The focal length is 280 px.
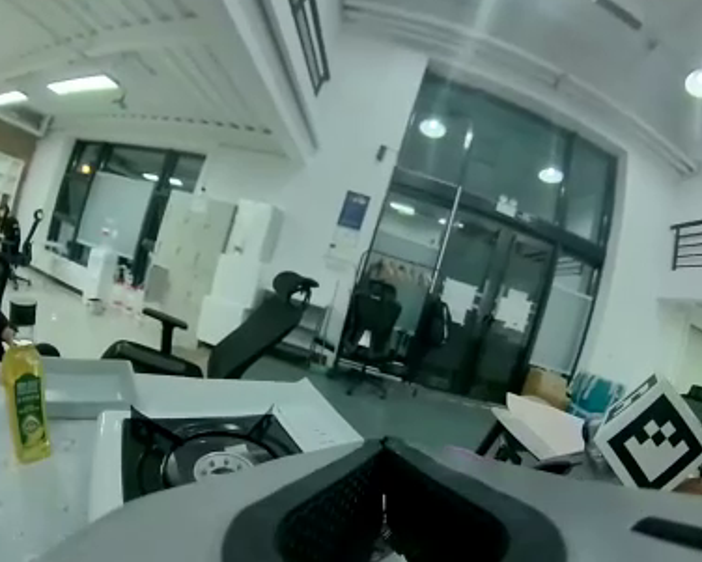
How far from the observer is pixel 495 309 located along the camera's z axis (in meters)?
3.522

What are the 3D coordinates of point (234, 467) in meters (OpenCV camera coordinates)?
(-0.136, 0.208, 0.272)

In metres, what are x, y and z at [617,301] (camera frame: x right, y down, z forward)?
(3.835, 0.236, 3.089)

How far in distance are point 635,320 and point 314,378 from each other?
15.418 ft

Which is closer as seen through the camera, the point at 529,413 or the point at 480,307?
the point at 529,413

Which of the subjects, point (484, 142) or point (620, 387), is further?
point (484, 142)

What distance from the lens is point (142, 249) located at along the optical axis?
3.765 m

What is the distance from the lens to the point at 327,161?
3.432m

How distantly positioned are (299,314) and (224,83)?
268.9 centimetres

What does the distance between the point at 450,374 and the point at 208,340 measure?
3016 mm

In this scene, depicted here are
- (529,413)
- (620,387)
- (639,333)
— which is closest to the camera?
(529,413)

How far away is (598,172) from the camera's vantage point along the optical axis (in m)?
3.547

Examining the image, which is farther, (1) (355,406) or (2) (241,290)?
(2) (241,290)

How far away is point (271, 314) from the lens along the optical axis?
1.324 metres

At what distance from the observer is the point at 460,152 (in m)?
3.630

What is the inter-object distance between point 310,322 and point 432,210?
2101 mm

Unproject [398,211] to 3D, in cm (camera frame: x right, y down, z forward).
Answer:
(60.5, -89.6, 356.1)

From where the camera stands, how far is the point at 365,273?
3468 millimetres

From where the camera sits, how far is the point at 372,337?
2.712 meters

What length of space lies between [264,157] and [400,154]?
177.5cm

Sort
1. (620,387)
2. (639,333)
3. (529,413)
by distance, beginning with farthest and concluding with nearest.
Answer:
(639,333) > (620,387) > (529,413)

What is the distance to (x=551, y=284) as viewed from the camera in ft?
11.448

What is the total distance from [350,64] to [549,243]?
3.822 m
